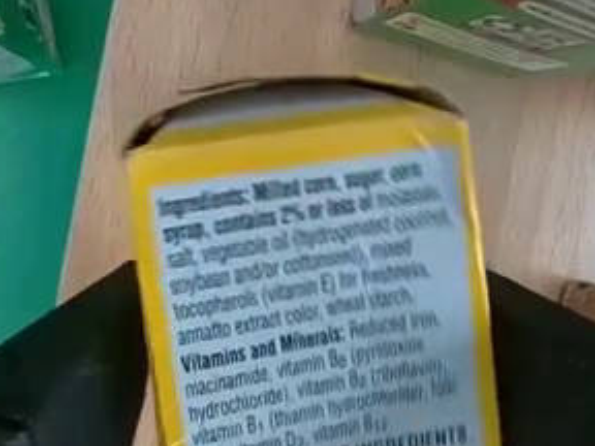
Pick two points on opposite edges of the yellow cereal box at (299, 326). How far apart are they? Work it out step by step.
Real span ≈ 4.1 cm
Endpoints: (147, 341), (491, 308)
Span in pixels = √((491 - 147)² + (341 - 308)²) = 346 px
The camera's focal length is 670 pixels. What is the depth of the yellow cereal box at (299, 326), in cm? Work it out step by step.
Depth = focal length × real span / span in pixels = 670 × 4.1 / 346 = 7.9 cm
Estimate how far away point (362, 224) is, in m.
0.08
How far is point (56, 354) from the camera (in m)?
0.07
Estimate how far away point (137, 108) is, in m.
0.15
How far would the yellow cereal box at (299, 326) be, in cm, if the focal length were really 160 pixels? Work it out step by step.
Depth = focal length × real span / span in pixels = 160 × 4.1 / 346 = 1.9 cm
